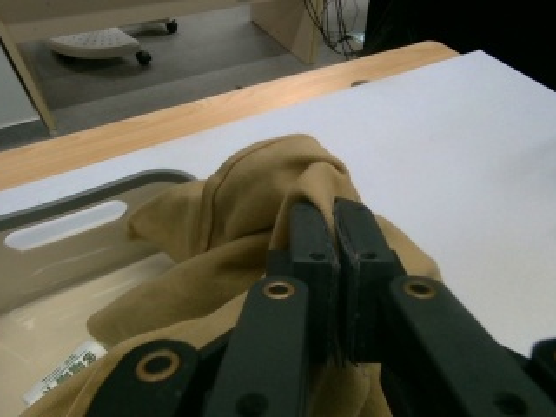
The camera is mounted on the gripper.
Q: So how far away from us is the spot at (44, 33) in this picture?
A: That's 49.4 in.
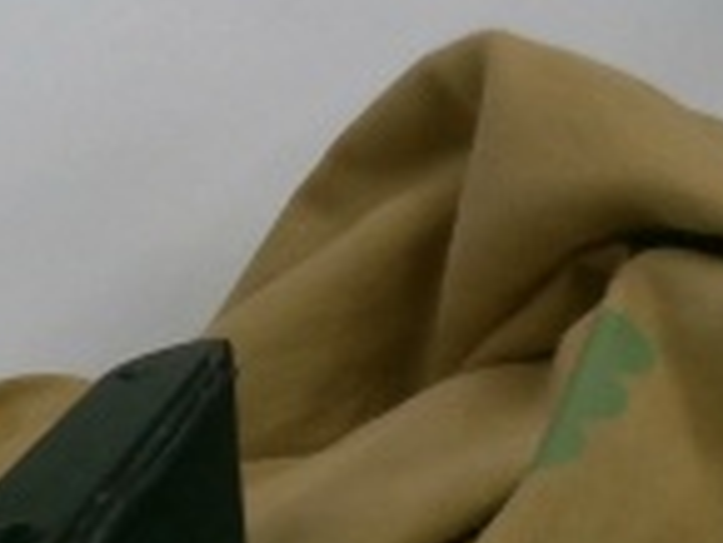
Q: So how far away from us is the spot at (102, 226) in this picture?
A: That's 10.4 in.
